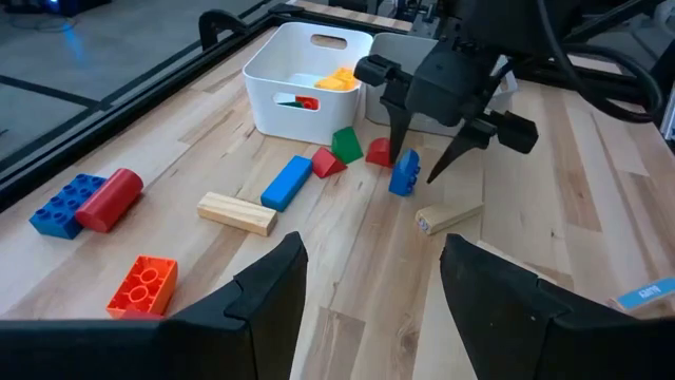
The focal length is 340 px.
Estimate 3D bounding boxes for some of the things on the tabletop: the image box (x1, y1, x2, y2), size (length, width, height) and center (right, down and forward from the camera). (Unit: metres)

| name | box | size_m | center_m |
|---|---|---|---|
| wooden block | [197, 192, 276, 236] | [0.077, 0.024, 0.017] | [-0.099, 0.025, 0.339] |
| blue rectangular block | [262, 155, 312, 212] | [0.076, 0.026, 0.016] | [-0.052, -0.006, 0.376] |
| red triangular block | [312, 147, 347, 178] | [0.031, 0.029, 0.019] | [-0.013, -0.031, 0.404] |

